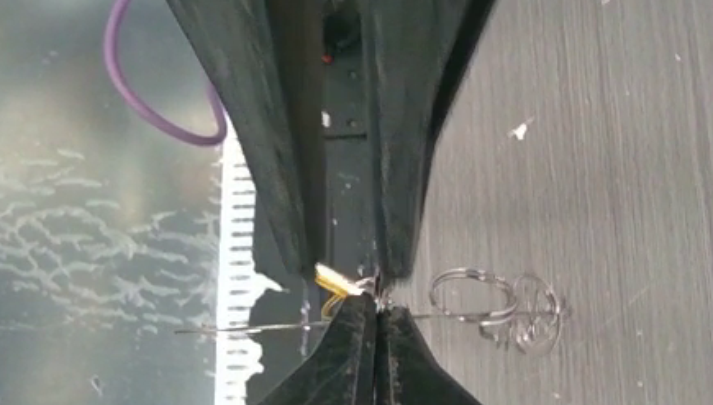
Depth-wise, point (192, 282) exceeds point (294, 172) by 417 mm.
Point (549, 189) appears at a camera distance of 510 mm.
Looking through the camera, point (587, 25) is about 533 mm away.
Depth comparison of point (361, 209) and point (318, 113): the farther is point (361, 209).
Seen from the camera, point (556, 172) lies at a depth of 512 mm.
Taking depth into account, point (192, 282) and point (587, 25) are 357 mm apart.
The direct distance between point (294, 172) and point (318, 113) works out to 21 mm.
